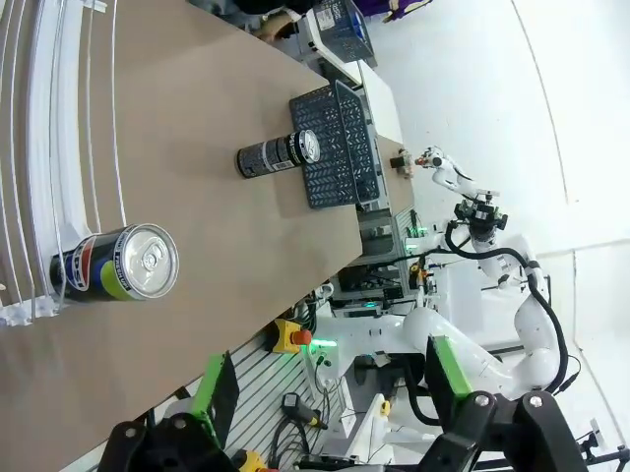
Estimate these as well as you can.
Which object, the surface at column 475, row 167 or the mid-table can seen at column 281, row 151, has more distance to the camera?
=> The surface at column 475, row 167
Which object, the surface at column 419, row 57 or the surface at column 119, row 63, has more distance to the camera?
=> The surface at column 419, row 57
Which object, the surface at column 34, row 300 or the surface at column 163, row 319, has more distance to the camera?
=> The surface at column 163, row 319
Is the surface at column 36, row 231 less than 44 cm away from where the picture was taken? Write 1 for yes and 0 for no.
=> 1
How far from the camera would you say the surface at column 50, row 364 is?
=> ~26.0 cm
Please compute the straight-line distance between the surface at column 34, row 300 and the mid-table can seen at column 281, row 151.
=> ~41.5 cm
